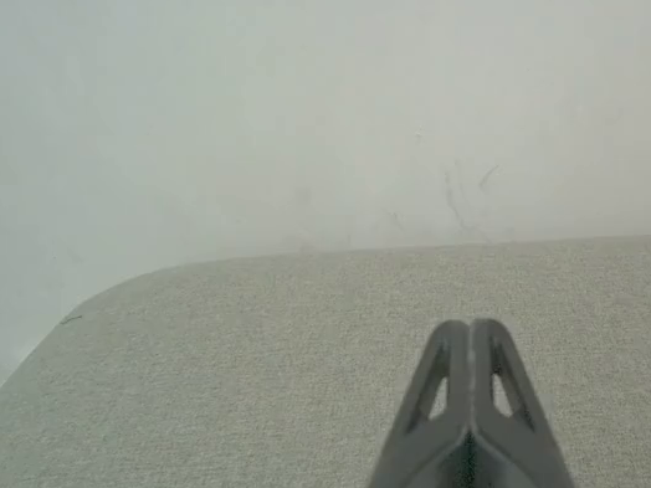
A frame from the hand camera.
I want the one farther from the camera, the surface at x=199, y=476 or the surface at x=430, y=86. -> the surface at x=430, y=86
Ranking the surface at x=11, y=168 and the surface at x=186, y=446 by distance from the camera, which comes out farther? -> the surface at x=11, y=168
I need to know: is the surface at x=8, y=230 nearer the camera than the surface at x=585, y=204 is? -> no
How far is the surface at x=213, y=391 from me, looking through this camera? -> 36.3 cm
